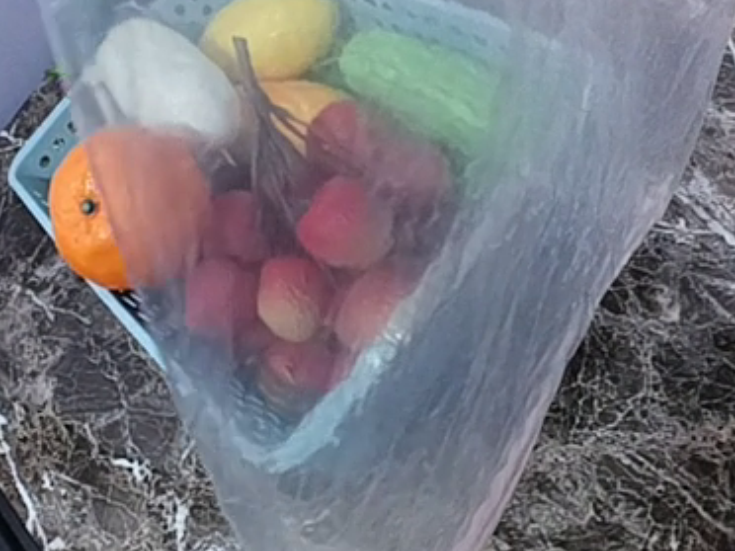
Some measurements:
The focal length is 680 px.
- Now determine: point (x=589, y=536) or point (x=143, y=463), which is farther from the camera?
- Point (x=143, y=463)
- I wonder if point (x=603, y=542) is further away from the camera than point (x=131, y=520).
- No
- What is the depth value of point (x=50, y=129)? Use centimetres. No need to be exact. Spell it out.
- Thirty-nine centimetres
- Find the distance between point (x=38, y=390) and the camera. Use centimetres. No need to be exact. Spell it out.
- Forty-one centimetres
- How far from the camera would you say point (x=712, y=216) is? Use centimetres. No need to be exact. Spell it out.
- Thirty centimetres
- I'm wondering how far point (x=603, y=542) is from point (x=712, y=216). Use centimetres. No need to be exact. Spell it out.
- Sixteen centimetres
